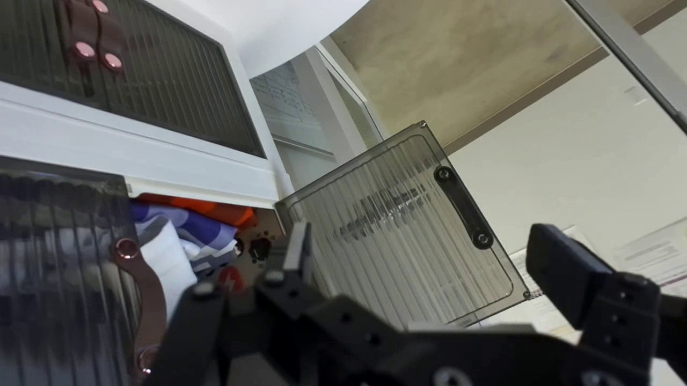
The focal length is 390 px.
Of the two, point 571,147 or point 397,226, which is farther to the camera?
point 571,147

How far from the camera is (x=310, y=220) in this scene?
1.489 ft

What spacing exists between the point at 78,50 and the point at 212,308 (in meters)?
0.370

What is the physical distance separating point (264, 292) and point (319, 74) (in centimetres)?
84.7

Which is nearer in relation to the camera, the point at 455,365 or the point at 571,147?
the point at 455,365

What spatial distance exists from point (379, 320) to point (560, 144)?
9.466ft

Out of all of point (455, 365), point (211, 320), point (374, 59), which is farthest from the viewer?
point (374, 59)

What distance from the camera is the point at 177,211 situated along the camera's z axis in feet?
1.307

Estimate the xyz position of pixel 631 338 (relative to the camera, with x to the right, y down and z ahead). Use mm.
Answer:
(63, 31, 86)

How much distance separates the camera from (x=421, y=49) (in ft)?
6.789

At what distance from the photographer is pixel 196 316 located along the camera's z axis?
98 mm

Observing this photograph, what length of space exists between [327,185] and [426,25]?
5.726ft

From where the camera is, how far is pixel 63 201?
271 millimetres

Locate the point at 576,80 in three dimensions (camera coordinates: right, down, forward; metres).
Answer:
(1.506, -0.743, 2.560)

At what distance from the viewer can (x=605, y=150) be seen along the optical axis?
8.042 feet

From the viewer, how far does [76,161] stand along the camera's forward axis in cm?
29.6

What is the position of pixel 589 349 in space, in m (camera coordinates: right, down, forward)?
(0.050, 0.032, 0.081)

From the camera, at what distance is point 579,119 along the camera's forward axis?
253.3cm

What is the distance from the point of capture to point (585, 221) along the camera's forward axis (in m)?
2.487

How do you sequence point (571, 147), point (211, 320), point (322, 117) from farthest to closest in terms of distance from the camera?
point (571, 147) → point (322, 117) → point (211, 320)

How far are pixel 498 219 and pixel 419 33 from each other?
4.716 feet

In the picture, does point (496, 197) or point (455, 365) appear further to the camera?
point (496, 197)

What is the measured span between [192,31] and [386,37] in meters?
1.512
